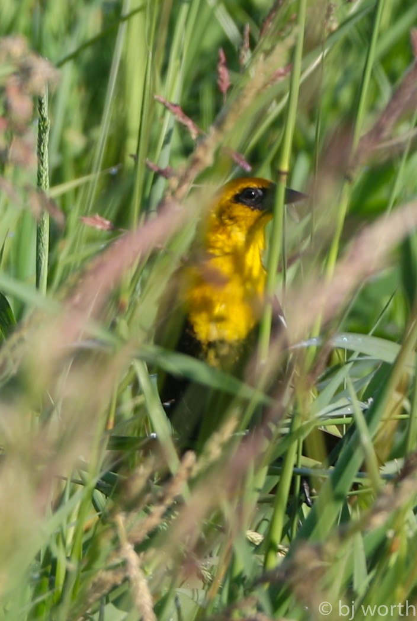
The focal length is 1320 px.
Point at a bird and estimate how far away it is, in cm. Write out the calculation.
Position in the image: (218, 294)
Edge pixels: (177, 430), (257, 177)
Size in the image = √((257 - 177)² + (430 - 177)²) = 265 px
Real size ≈ 15.0 cm
Distance = focal length · real size / size in the image = 1320 · 15.0 / 265 = 74.7 cm
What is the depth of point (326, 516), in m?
0.522
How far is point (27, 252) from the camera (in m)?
0.765
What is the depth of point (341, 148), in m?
0.520
